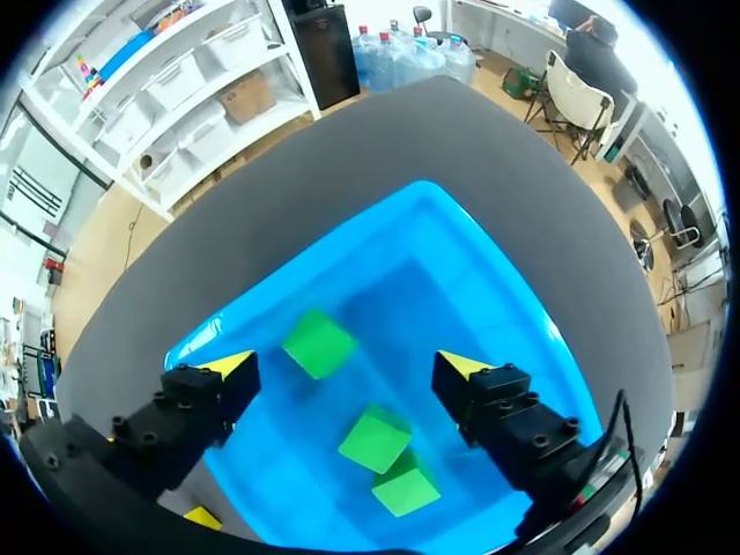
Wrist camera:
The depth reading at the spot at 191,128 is ninety centimetres.
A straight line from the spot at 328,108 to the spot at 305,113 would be fifteen centimetres long.
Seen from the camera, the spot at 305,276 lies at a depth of ten centimetres.
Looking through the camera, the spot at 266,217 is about twenty-one centimetres away.
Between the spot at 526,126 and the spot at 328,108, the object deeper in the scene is the spot at 328,108.
